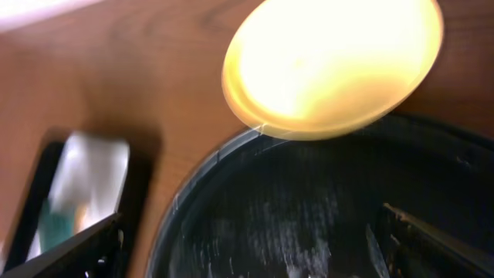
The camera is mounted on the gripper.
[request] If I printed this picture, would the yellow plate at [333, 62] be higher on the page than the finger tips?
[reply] Yep.
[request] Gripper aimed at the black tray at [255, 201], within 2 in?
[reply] Nope.
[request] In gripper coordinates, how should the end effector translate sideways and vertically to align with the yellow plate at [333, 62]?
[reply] Right 3.4 in, up 1.4 in.
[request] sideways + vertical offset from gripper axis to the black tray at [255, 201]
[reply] Right 0.4 in, down 3.4 in.
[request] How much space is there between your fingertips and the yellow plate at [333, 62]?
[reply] 8.0 in.
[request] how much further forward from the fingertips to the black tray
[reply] 4.9 in.
